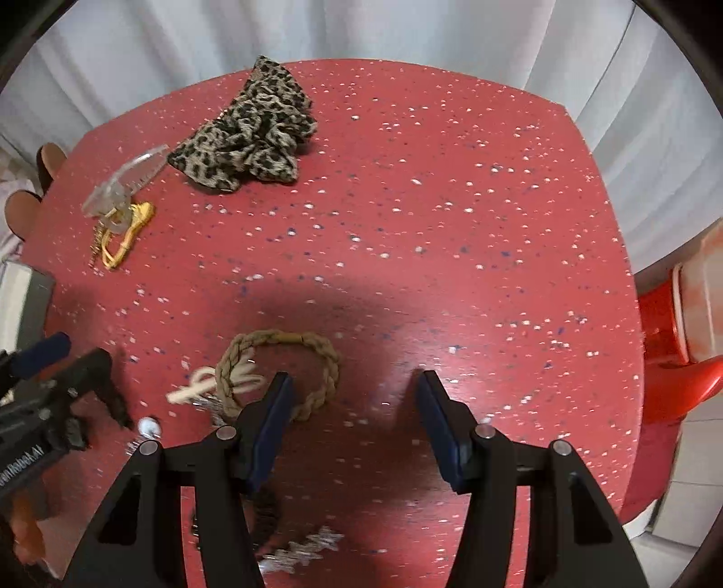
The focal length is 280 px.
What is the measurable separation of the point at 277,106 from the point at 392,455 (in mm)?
193

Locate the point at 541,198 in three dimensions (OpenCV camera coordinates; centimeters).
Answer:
(13.0, -7.7, 15.2)

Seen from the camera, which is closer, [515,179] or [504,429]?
[504,429]

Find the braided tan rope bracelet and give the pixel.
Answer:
(289,371)

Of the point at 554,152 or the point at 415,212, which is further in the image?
the point at 554,152

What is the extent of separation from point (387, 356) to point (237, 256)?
0.311 ft

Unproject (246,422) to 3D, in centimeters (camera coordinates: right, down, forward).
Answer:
(-3.3, 3.5, 7.7)

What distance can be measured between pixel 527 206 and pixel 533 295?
0.208 feet

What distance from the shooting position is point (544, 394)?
11.9 cm

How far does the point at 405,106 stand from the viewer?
6.90 inches

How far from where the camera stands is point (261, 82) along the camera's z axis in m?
0.14

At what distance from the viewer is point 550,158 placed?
6.46 inches

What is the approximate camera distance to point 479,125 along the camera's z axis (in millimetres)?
171

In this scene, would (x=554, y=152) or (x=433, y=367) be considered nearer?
(x=433, y=367)

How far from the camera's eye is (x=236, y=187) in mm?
151

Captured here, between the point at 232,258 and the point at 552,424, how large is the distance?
19.8cm

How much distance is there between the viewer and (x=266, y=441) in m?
0.07

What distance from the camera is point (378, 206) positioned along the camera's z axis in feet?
0.49
